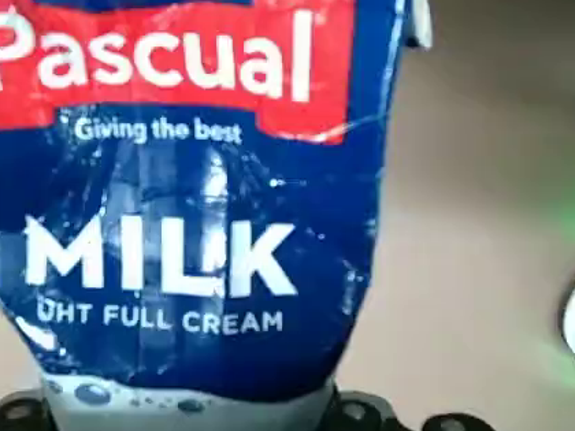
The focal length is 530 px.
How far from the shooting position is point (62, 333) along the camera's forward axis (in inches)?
3.20

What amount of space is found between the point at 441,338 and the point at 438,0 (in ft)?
1.23

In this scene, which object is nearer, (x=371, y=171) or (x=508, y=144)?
(x=371, y=171)

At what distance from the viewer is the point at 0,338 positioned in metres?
0.51

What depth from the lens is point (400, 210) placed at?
57.1cm

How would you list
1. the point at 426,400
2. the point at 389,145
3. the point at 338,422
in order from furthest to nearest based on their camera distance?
the point at 426,400, the point at 389,145, the point at 338,422

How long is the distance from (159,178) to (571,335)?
26.94 inches

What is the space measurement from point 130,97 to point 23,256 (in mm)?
30

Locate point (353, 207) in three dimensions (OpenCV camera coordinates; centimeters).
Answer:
(1.0, -0.1, 8.0)

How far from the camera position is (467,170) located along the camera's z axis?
0.57 metres

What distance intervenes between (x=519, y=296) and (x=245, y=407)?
62.8 centimetres

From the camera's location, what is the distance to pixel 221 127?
0.07 m

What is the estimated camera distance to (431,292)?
617mm

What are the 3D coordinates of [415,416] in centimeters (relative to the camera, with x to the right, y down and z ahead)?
(15.3, 24.4, 67.6)

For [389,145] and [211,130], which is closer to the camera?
[211,130]

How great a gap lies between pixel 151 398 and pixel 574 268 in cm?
67.0

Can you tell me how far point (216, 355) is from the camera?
0.271 ft

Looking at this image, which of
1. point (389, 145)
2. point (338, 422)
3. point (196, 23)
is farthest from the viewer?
point (389, 145)

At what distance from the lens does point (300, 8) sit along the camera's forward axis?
0.07 m

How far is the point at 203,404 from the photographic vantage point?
85mm

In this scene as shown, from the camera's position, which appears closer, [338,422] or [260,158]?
[260,158]

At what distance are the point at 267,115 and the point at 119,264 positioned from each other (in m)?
0.03

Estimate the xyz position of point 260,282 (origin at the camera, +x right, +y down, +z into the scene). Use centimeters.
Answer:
(-0.4, 1.0, 8.0)
